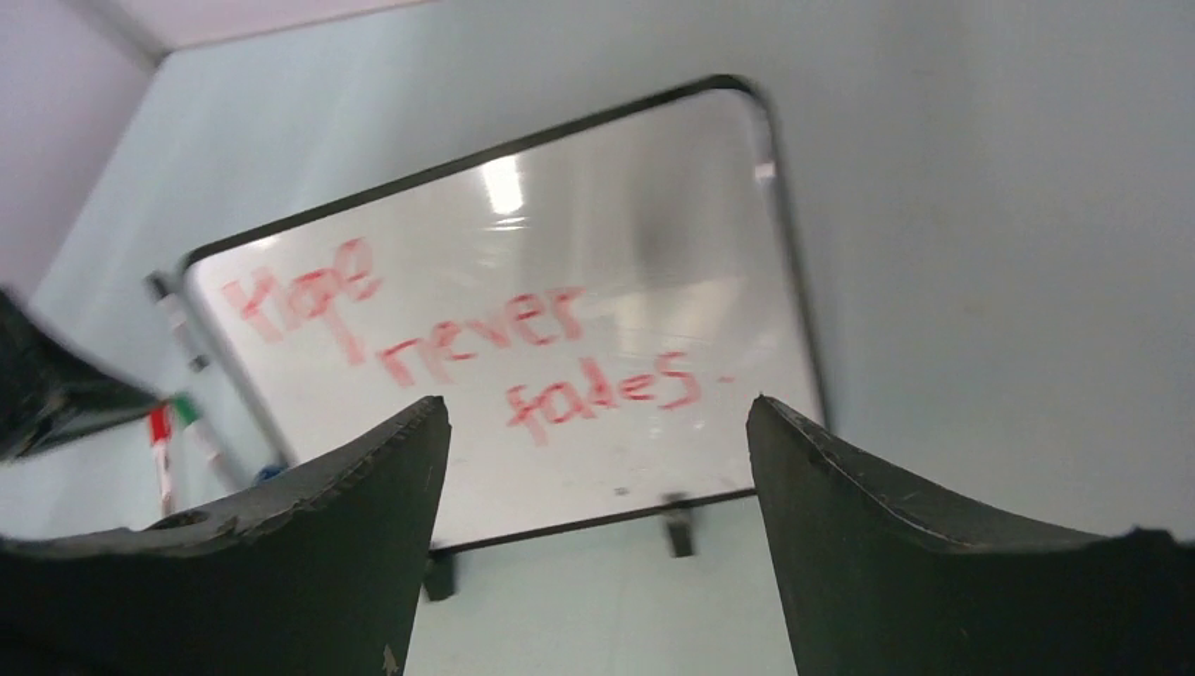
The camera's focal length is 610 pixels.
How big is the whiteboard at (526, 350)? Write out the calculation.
Real size ≈ 29.0 cm
Endpoints: (273, 432), (795, 264)
Size in the image = √((795 - 273)² + (432 - 264)²) = 548 px
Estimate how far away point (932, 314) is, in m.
0.352
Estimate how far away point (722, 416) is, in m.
0.305
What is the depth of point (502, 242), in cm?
28.2
